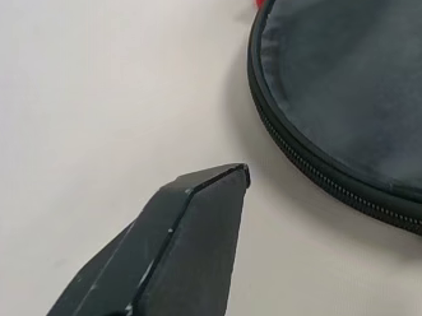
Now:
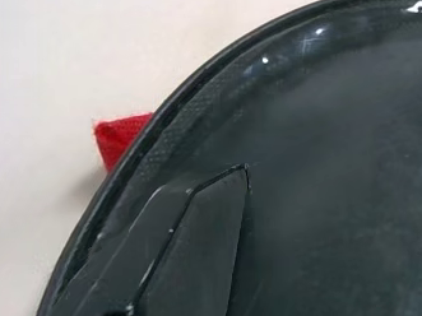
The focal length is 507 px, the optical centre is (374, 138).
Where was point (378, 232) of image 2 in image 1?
[409, 36]
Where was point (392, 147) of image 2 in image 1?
[416, 0]
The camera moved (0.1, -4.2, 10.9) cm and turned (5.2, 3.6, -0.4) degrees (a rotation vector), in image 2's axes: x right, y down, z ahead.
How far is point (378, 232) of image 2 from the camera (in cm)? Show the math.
Same point in image 1: (409, 36)
Lens distortion: small
Without the rotation = (409, 36) rotated by (-5.2, -3.6, 0.4) degrees = (377, 83)
Disparity in y = 83 - 232 = -149 px
Pixels from centre = 83 - 138 = -55 px
Depth = (focal length * move down - pixels from centre * move ahead) / disparity = (507 * (-4.2) - (-55) * 10.9) / (-149) = (-2129.4 - (-599.5)) / (-149) = -1529.9 / (-149) = 10.3 cm
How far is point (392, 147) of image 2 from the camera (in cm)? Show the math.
Same point in image 1: (416, 0)
Lens distortion: small
Without the rotation = (416, 0) rotated by (-5.2, -3.6, 0.4) degrees = (384, 49)
Disparity in y = 49 - 147 = -98 px
Pixels from centre = 49 - 138 = -89 px
Depth = (focal length * move down - pixels from centre * move ahead) / disparity = (507 * (-4.2) - (-89) * 10.9) / (-98) = (-2129.4 - (-970.1)) / (-98) = -1159.3 / (-98) = 11.8 cm
